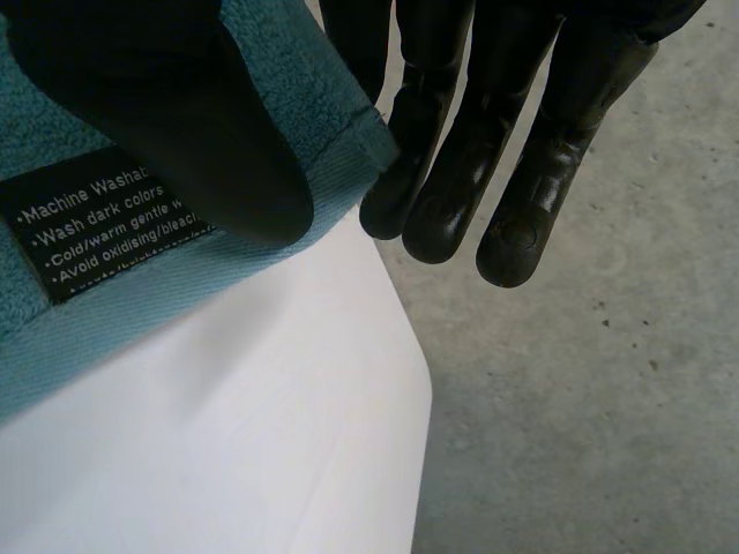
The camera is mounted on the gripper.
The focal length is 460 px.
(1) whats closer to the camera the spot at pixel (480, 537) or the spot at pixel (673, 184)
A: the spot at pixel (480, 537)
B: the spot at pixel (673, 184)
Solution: B
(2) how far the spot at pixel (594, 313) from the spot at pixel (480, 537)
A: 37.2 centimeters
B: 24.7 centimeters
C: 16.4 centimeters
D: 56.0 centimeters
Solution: A
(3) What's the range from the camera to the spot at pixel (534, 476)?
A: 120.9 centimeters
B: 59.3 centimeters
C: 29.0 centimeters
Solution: B
